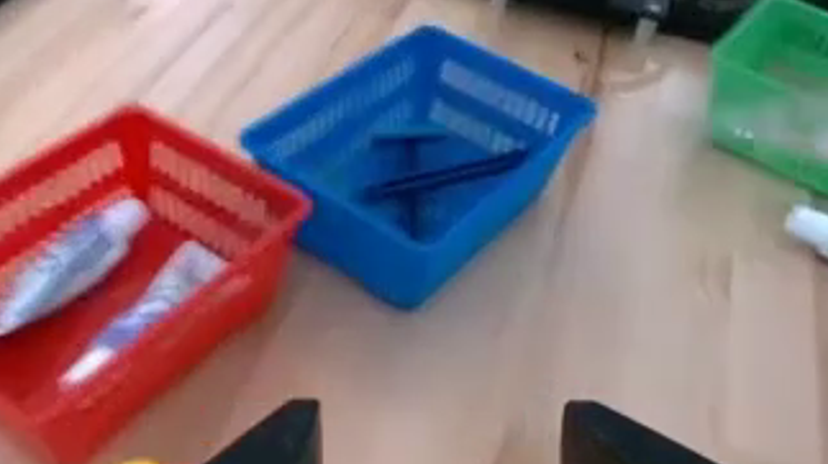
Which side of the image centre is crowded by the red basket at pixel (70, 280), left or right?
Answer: left
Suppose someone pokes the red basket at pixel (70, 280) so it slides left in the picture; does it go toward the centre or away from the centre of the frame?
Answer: away from the centre
